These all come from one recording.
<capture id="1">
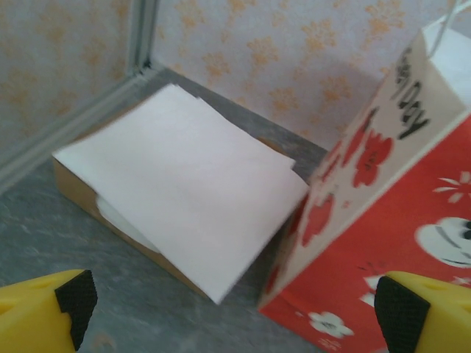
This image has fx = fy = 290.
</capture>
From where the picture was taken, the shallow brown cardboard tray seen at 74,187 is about 294 mm away.
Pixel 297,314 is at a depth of 278 mm.
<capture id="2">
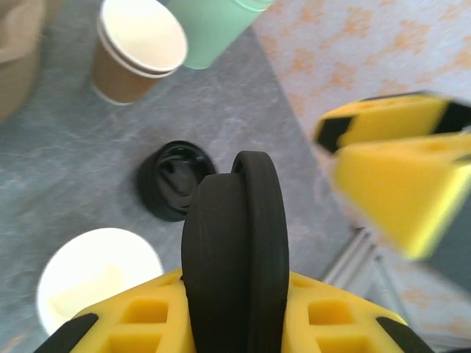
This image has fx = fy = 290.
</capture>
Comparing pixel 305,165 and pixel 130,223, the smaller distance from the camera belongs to pixel 130,223.
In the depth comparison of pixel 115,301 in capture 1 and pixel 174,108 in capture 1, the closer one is pixel 115,301 in capture 1.
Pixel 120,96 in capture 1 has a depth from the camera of 484 mm.
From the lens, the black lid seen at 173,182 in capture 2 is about 333 mm away.
